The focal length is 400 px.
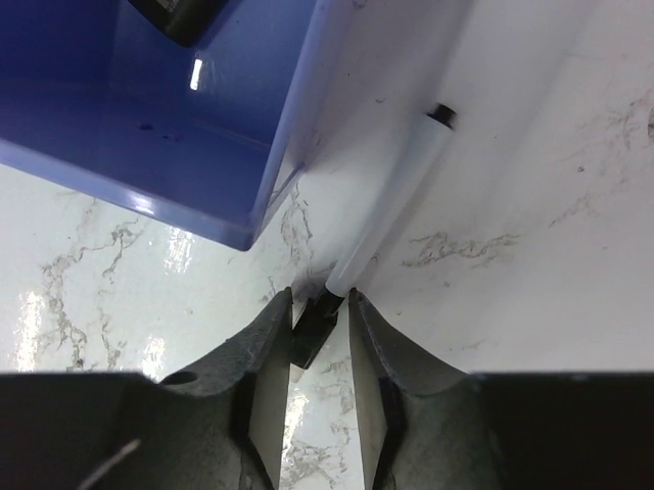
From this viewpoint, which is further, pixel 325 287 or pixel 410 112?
pixel 325 287

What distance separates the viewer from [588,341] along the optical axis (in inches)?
5.79

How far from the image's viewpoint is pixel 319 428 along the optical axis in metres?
0.175

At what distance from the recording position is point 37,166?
6.5cm

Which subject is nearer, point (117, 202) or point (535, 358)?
point (117, 202)

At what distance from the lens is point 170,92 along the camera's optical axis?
13.0cm

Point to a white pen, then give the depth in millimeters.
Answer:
(393,199), 138 millimeters

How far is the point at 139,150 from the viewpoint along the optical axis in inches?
3.25

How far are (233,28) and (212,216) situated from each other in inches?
3.32

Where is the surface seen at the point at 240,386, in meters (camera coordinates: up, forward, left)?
(-0.024, 0.067, 0.014)

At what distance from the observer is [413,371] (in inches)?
3.06

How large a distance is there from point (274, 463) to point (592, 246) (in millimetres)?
123

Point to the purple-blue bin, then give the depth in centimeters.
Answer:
(153,112), 12.1 centimeters

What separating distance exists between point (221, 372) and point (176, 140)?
5.9 cm

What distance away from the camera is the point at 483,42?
0.392 feet

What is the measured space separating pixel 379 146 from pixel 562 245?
0.236 feet

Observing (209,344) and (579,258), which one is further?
(209,344)

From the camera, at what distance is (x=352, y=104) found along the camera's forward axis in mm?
130

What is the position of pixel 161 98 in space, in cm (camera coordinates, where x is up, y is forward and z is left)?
(4.9, 13.1, 5.4)
